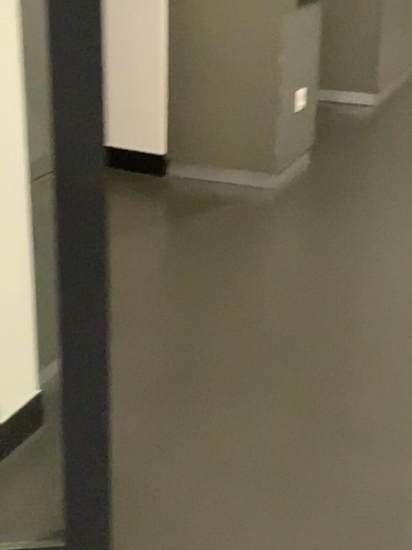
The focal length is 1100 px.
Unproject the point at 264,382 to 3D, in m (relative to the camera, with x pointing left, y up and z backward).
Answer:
(-0.16, -0.30, -3.00)

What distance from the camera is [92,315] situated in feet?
6.52

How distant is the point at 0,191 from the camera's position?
99.3 inches

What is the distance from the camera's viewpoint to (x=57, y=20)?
186cm

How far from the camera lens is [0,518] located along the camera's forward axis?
95.5 inches

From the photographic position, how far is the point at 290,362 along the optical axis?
10.2 ft

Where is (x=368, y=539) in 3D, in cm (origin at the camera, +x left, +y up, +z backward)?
(-35, -57, -237)

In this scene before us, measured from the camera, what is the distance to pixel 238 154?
453 centimetres

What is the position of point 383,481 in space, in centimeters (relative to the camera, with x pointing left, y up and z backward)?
(-42, -49, -257)

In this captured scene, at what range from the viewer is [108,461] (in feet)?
8.53

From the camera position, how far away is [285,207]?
4364 mm

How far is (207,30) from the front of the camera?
4.37 meters
